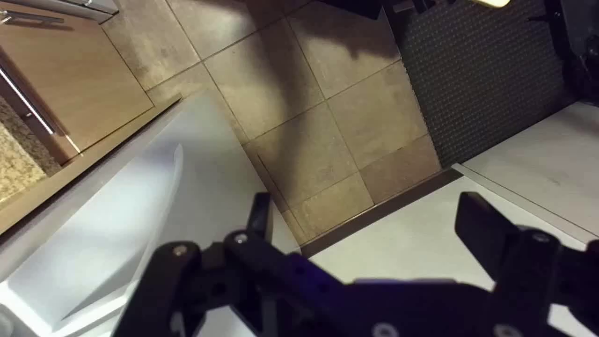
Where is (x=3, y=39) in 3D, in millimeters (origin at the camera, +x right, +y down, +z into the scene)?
(-489, -212, 563)

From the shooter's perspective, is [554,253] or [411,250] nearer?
[554,253]

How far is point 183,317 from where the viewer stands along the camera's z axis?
91 millimetres

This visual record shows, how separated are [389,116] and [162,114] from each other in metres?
0.817

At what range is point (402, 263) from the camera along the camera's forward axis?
1229mm

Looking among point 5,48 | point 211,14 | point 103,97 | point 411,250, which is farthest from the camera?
point 411,250

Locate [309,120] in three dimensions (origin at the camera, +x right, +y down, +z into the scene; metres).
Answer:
(0.027, -0.177, 1.258)

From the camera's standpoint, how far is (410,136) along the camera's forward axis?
136.4cm

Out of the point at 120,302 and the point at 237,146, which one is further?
the point at 237,146

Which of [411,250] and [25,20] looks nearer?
[25,20]

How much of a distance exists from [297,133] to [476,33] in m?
0.790

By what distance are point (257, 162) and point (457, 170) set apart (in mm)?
929

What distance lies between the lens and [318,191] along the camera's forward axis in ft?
4.446

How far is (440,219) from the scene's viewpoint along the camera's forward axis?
1353 millimetres

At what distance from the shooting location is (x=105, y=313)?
21.1 centimetres

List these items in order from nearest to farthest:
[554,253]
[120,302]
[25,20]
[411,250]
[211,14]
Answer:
[554,253], [120,302], [25,20], [211,14], [411,250]

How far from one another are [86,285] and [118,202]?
10.6cm

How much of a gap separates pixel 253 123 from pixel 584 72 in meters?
1.379

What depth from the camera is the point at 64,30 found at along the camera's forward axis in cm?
79.1

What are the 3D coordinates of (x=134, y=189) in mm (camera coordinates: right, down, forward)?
(-187, 23, 383)

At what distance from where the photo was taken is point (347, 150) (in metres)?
1.324

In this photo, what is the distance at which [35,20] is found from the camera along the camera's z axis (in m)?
0.683

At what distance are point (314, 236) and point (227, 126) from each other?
58.7 cm
